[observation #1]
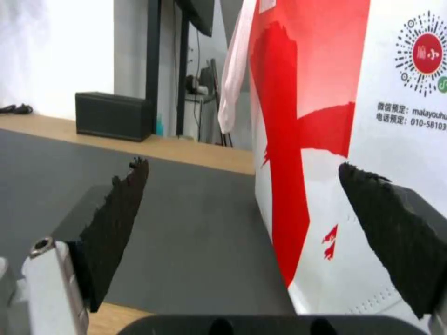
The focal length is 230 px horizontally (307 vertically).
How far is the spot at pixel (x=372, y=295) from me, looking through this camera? 193 millimetres
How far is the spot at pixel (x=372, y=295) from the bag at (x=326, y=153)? 100 millimetres
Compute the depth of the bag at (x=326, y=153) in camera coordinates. 191 millimetres
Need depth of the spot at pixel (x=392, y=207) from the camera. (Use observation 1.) 91 millimetres
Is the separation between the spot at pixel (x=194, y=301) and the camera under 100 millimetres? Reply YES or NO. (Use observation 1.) NO
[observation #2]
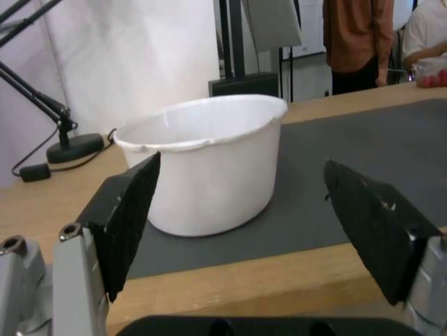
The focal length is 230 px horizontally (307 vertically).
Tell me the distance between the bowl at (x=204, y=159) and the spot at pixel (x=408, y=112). 564 millimetres
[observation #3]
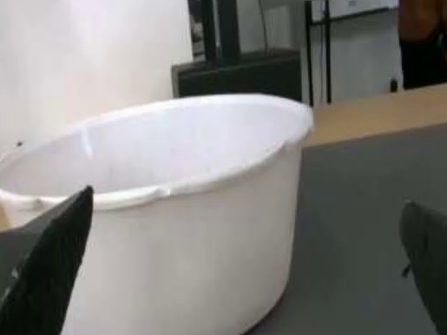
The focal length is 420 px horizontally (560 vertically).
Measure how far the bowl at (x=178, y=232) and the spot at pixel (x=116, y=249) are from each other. 33 millimetres
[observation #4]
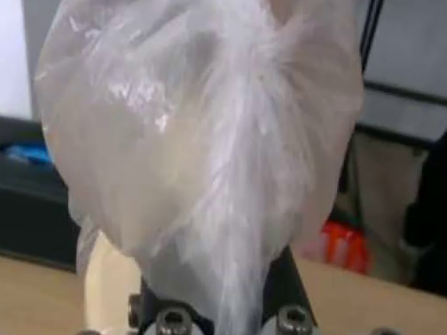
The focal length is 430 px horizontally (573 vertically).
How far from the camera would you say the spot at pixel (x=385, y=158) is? 2765 millimetres
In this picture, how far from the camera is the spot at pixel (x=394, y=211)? 2382 millimetres
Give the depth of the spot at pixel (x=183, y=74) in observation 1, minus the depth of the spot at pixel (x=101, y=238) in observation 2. 1370 millimetres
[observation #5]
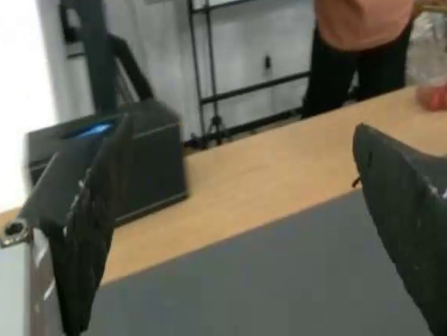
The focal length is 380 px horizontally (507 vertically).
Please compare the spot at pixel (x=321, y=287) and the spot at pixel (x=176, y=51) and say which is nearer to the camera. the spot at pixel (x=321, y=287)
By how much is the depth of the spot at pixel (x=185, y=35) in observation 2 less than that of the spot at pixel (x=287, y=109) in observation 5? 2574 millimetres
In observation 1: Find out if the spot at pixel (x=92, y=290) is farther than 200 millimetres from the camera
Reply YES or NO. NO
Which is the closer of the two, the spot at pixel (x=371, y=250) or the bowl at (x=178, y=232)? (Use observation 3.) the bowl at (x=178, y=232)
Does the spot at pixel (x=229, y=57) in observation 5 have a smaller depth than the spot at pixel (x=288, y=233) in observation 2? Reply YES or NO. NO
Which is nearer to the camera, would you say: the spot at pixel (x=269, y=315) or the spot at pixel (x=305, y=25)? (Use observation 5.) the spot at pixel (x=269, y=315)
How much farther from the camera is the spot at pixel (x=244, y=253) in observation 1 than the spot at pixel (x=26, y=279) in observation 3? 233 millimetres
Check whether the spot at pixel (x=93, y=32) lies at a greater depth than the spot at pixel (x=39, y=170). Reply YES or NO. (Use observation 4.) NO
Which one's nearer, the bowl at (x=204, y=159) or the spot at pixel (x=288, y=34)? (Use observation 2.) the bowl at (x=204, y=159)
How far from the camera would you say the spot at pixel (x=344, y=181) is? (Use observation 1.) 120 millimetres
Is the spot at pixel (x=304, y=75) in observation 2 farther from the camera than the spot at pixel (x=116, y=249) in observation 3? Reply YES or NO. YES
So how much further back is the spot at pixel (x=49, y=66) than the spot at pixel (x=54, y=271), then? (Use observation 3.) 674 millimetres
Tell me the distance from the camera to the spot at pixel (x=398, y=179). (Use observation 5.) 117 millimetres
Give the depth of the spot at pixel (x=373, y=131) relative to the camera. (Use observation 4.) 2909 millimetres
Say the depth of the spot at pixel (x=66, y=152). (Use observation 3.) 371 millimetres
